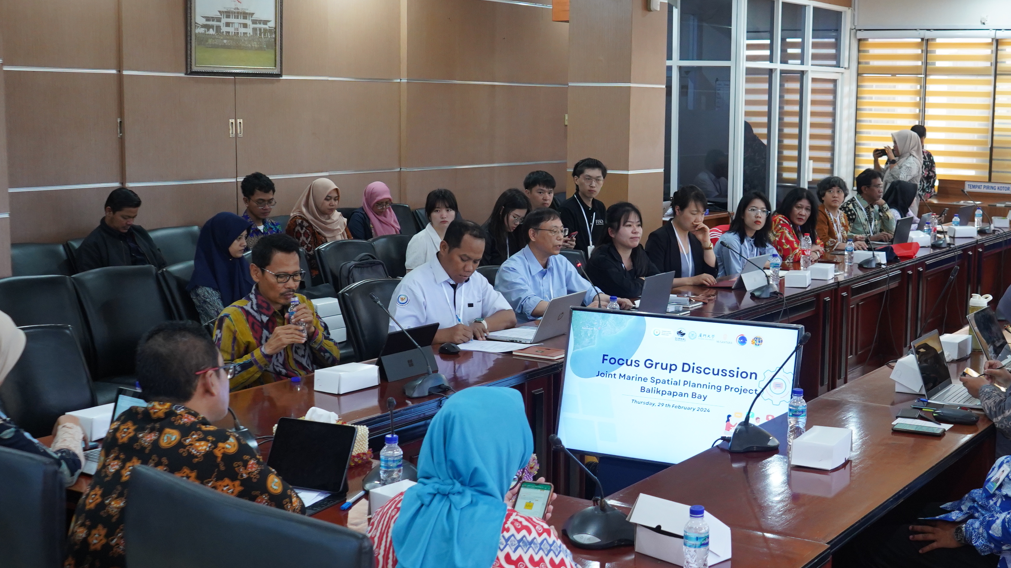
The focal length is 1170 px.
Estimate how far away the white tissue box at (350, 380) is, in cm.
387.9
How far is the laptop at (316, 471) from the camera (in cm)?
288.7
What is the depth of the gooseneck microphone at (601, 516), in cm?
257.0
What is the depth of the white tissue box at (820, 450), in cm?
319.3
